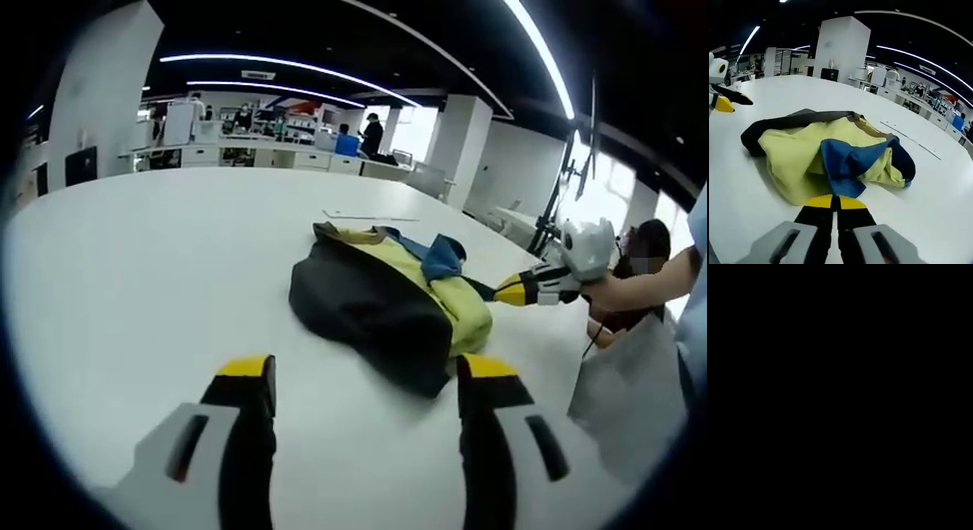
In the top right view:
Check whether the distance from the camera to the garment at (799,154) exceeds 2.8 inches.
yes
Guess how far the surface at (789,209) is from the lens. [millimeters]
115 millimeters
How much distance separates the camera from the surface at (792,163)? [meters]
0.131 meters
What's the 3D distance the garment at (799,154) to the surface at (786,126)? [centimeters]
9.1 centimeters
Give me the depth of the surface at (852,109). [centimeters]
48.4 centimeters
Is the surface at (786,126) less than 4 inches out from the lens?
no
